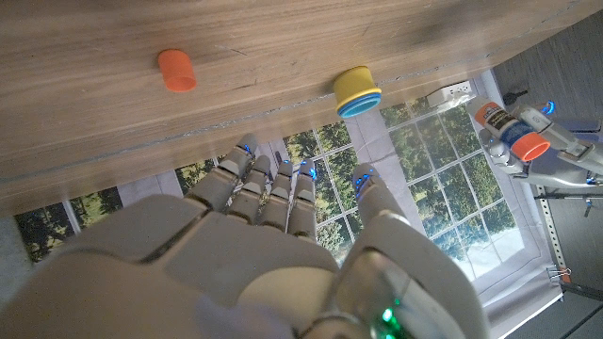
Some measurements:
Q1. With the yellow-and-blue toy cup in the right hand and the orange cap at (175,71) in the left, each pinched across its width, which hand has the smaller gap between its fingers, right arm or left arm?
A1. left arm

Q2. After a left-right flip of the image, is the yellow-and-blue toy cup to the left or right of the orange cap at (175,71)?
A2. left

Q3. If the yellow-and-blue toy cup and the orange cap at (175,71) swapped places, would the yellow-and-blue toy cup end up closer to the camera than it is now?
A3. yes

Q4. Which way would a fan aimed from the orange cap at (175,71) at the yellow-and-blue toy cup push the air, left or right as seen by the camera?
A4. right

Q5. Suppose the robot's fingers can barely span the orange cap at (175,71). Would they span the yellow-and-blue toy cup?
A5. no

